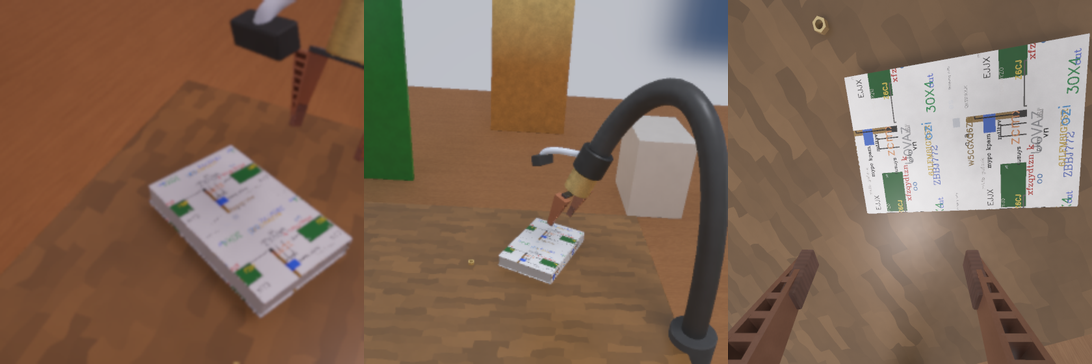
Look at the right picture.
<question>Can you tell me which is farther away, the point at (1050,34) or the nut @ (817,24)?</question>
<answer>The nut @ (817,24) is deeper.</answer>
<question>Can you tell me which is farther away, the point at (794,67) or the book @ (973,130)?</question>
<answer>The point at (794,67) is deeper.</answer>
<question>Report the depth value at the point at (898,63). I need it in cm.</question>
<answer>21.5cm, roughly.</answer>
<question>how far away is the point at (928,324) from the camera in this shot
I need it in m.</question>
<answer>It's roughly 0.289m from the lens.</answer>
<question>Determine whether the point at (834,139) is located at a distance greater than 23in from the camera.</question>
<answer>No.</answer>
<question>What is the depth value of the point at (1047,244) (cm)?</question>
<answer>The point at (1047,244) sits about 23.3cm away.</answer>
